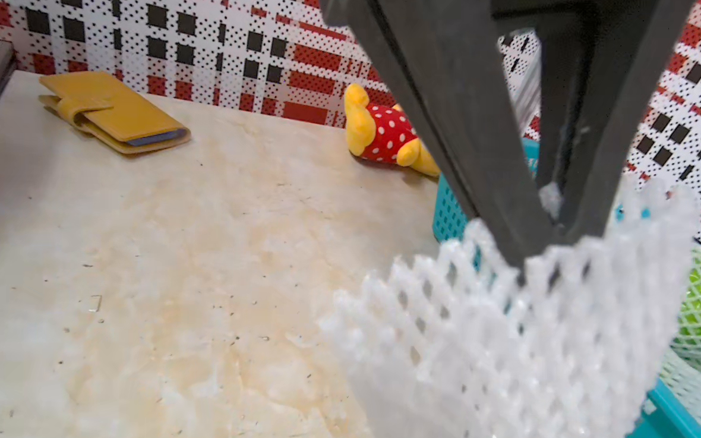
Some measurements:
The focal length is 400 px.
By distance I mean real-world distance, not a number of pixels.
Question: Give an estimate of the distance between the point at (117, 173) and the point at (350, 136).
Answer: 245 mm

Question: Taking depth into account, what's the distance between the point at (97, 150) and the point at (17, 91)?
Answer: 104 mm

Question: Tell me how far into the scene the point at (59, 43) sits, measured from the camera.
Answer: 494 mm

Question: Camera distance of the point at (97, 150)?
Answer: 386 mm

